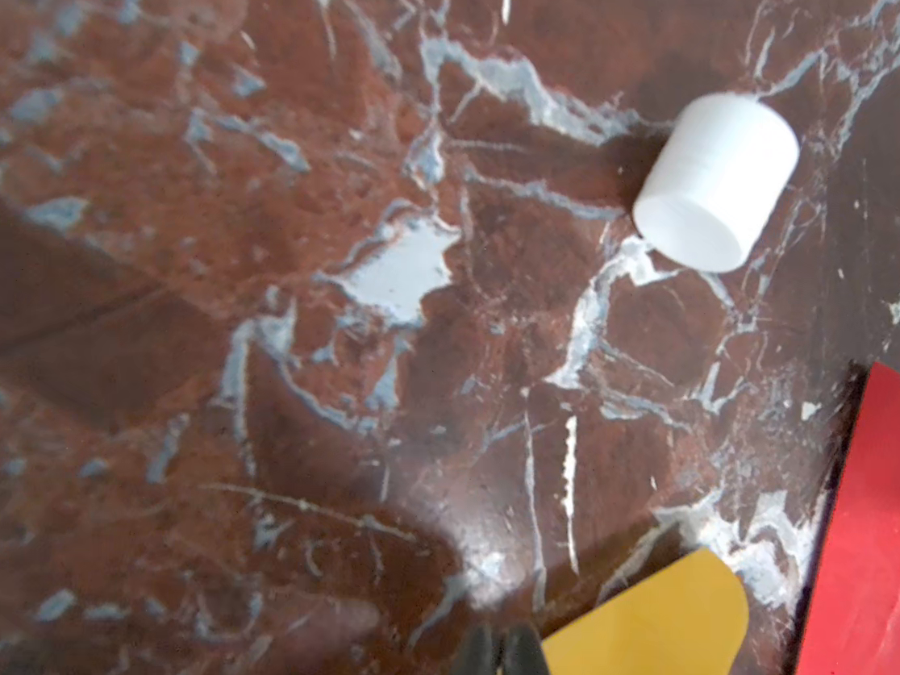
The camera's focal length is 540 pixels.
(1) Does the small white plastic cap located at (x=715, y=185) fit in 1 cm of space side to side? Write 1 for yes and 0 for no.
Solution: 0
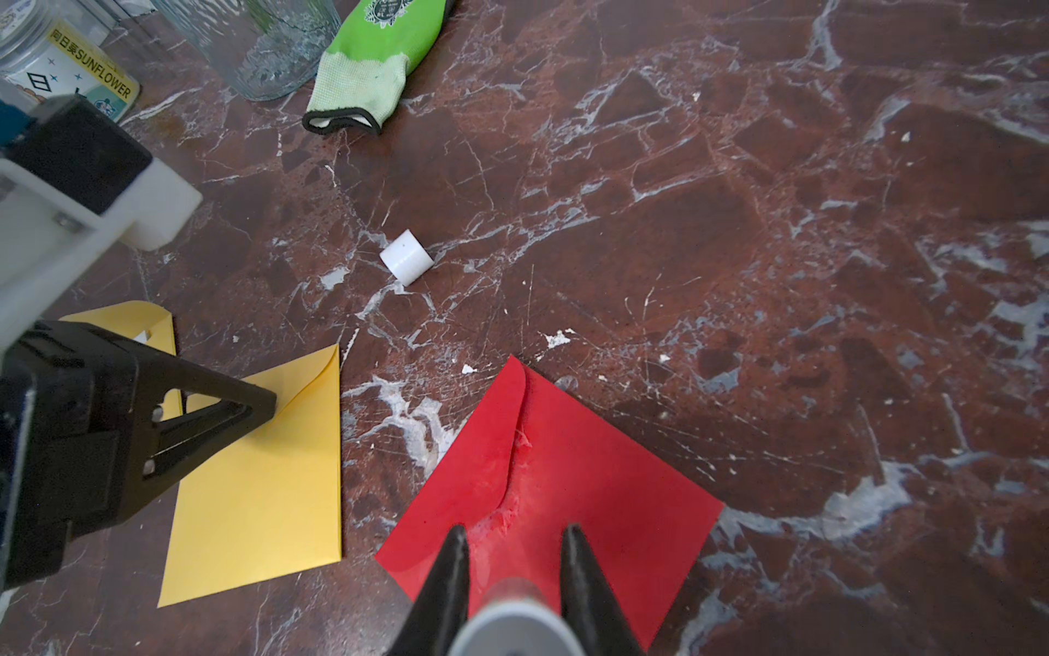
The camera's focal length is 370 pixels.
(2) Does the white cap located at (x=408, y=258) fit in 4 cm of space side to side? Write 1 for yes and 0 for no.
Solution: 1
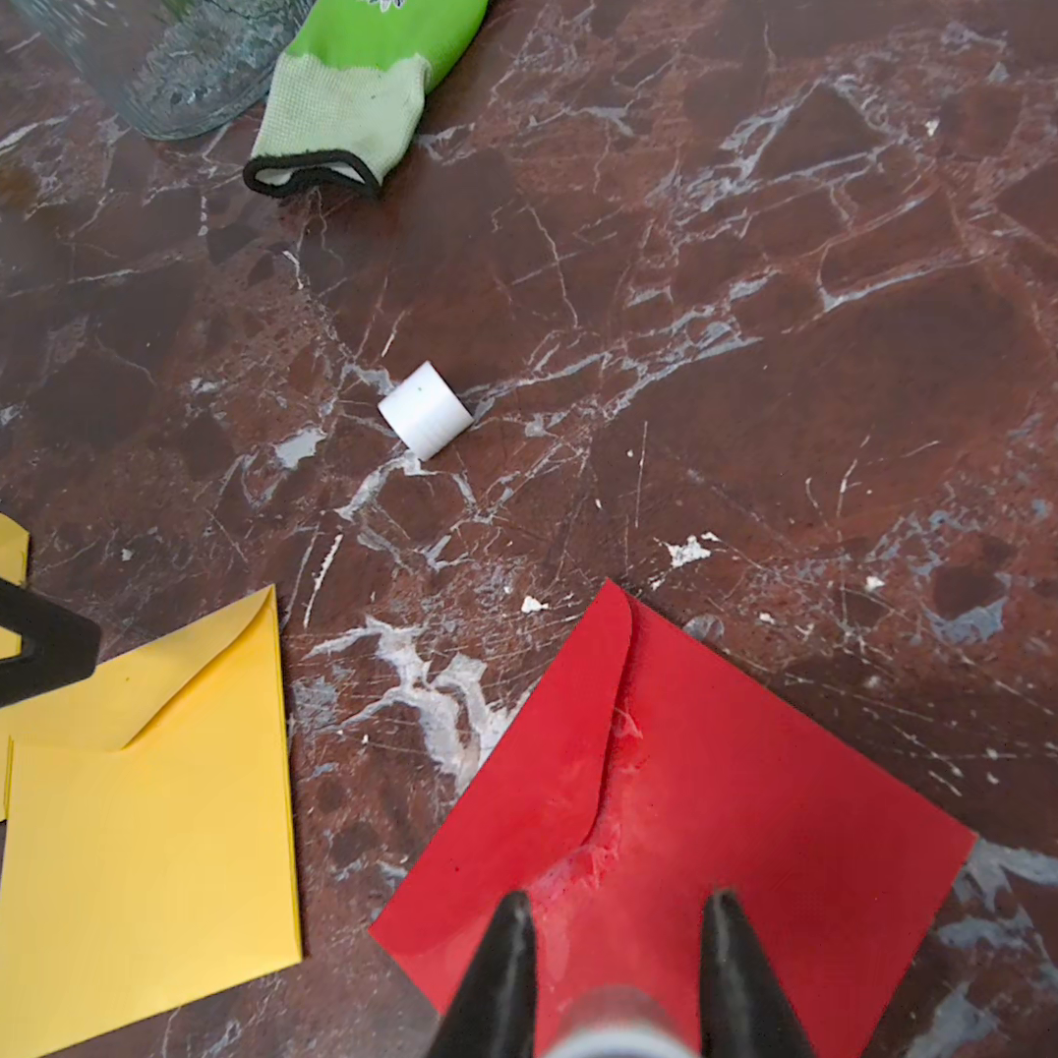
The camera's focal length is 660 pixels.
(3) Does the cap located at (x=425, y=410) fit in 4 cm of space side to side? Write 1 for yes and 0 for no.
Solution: 1
